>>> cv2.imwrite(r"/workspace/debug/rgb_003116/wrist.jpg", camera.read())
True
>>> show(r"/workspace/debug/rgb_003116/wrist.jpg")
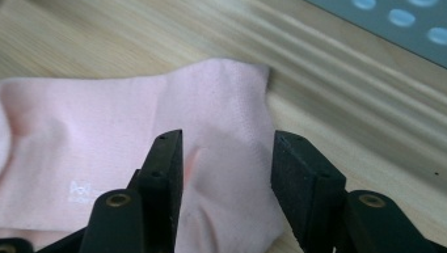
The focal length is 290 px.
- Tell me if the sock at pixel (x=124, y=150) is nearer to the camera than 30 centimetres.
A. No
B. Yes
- B. Yes
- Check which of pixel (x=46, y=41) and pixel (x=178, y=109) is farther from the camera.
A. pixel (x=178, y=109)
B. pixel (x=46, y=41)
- B. pixel (x=46, y=41)
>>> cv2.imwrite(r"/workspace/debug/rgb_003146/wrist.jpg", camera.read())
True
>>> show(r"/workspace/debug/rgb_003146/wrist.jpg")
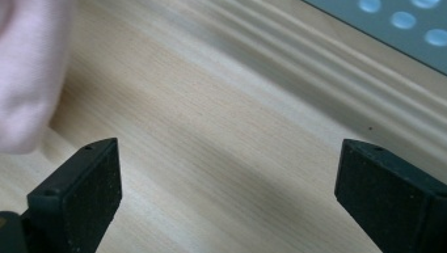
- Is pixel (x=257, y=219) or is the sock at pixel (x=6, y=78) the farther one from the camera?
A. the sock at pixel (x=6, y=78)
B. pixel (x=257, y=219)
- B. pixel (x=257, y=219)
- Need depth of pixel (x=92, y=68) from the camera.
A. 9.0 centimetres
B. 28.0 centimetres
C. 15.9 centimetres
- C. 15.9 centimetres
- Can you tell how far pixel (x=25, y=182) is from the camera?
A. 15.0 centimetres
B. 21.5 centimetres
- A. 15.0 centimetres
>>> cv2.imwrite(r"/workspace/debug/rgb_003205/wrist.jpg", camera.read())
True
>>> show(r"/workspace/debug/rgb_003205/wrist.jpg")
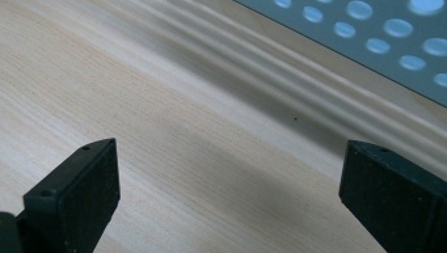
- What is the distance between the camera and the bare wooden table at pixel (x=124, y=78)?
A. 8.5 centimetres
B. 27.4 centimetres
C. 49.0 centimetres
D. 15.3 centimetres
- D. 15.3 centimetres
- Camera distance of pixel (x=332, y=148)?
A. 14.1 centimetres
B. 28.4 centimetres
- A. 14.1 centimetres
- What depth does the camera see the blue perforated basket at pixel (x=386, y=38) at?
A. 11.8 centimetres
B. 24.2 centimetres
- A. 11.8 centimetres
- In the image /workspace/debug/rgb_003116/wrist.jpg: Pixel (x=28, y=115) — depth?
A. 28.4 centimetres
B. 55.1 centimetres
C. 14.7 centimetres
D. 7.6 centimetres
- C. 14.7 centimetres
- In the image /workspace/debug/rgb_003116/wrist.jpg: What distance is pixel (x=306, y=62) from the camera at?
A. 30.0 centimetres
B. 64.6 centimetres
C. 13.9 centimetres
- C. 13.9 centimetres
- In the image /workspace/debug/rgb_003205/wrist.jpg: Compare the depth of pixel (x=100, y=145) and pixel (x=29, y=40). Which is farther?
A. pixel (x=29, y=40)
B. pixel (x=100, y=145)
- A. pixel (x=29, y=40)
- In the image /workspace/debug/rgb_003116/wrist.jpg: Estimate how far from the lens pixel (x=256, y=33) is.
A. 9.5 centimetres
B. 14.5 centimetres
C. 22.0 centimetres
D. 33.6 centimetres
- B. 14.5 centimetres
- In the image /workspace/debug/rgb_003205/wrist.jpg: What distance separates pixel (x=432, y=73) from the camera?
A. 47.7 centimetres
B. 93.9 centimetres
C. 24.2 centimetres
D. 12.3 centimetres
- D. 12.3 centimetres
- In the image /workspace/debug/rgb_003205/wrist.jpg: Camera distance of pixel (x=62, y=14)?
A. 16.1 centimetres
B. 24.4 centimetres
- A. 16.1 centimetres
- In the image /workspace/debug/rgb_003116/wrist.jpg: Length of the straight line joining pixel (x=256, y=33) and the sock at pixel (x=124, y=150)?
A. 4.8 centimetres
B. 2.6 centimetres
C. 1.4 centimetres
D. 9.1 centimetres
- D. 9.1 centimetres
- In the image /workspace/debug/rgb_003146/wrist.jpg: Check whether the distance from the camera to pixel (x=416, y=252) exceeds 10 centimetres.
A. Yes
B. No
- B. No
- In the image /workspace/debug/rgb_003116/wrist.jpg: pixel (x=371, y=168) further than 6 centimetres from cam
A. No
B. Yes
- B. Yes
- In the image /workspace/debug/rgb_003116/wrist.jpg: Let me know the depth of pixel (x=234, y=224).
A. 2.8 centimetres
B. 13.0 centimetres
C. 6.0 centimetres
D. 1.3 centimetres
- B. 13.0 centimetres
